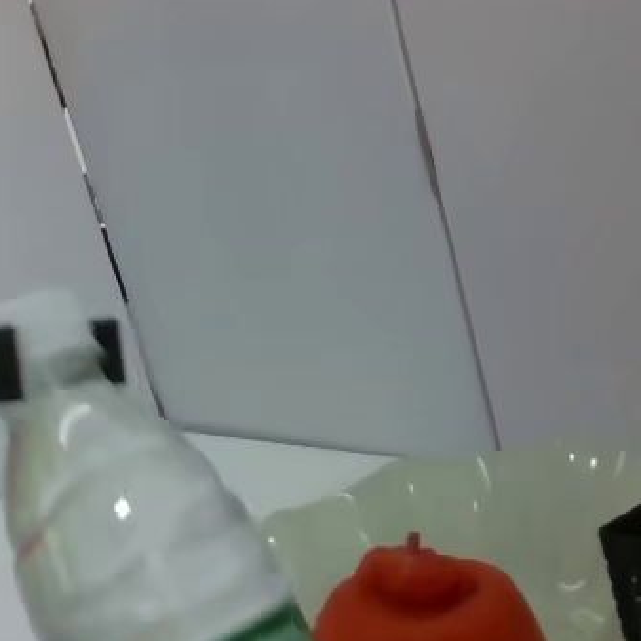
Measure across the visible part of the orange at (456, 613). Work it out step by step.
Actual size ≈ 7.8 cm
Endpoints: (318, 615), (533, 612)
Size in the image = sqrt((533 - 318)^2 + (615 - 612)^2) = 215 px
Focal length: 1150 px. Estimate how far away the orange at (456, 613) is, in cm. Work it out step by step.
Depth = focal length * actual size / size in the image = 1150 * 7.8 / 215 = 41.7 cm
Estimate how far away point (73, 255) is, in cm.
95.5
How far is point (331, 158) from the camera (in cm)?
69.1
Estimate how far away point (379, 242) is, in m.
0.686
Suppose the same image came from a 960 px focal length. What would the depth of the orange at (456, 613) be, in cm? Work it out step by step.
Depth = focal length * actual size / size in the image = 960 * 7.8 / 215 = 34.8 cm
